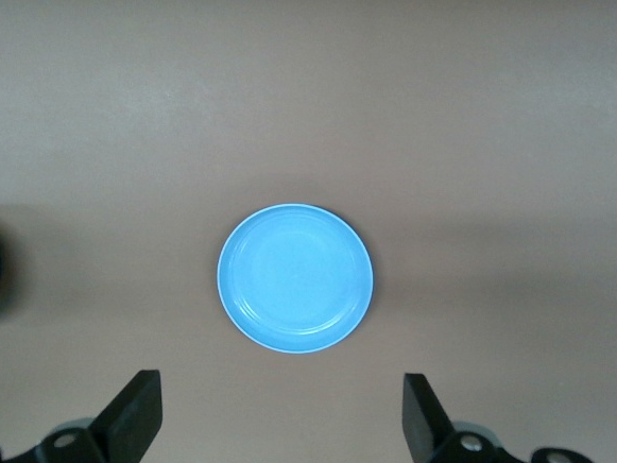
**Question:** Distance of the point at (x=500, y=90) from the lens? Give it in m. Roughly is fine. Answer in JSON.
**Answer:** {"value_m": 0.48}

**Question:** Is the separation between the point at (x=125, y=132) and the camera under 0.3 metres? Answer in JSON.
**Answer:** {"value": false}

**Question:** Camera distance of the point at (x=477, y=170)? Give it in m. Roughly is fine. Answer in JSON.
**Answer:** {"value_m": 0.50}

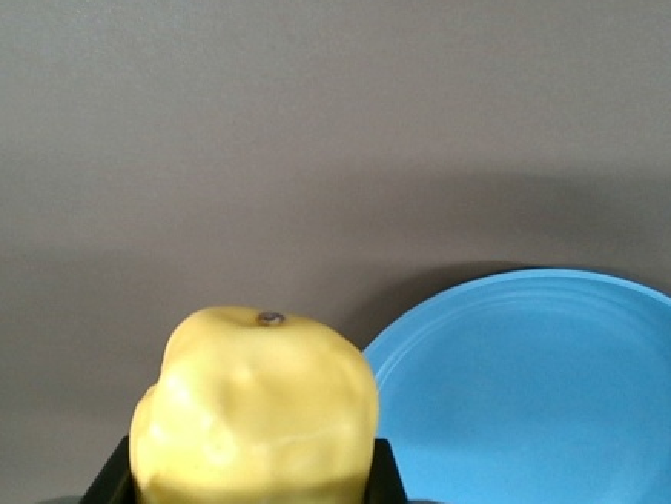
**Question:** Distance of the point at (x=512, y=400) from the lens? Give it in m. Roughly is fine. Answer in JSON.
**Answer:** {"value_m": 0.29}

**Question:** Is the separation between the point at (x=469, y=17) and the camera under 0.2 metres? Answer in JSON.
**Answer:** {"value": false}

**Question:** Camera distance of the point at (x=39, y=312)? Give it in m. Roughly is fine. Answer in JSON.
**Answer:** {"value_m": 0.30}

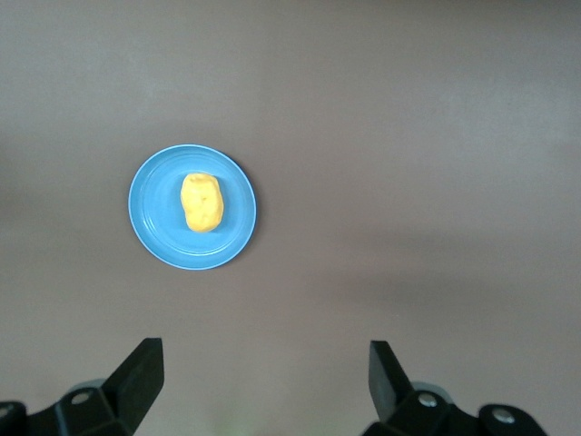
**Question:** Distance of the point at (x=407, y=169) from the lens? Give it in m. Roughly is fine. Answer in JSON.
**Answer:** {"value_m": 0.56}

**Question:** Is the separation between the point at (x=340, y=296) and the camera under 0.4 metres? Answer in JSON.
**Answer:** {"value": false}

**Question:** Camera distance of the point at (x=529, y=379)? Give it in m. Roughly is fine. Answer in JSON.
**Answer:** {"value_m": 0.63}

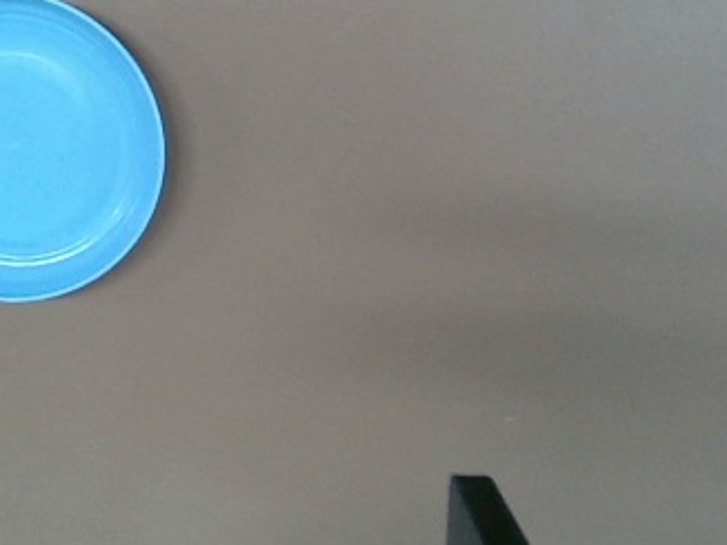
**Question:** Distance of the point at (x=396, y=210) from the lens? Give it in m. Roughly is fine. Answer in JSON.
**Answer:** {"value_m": 0.58}

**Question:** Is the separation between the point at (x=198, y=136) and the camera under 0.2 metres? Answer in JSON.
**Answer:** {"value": false}

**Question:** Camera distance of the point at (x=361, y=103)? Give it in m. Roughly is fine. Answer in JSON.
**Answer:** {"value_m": 0.55}

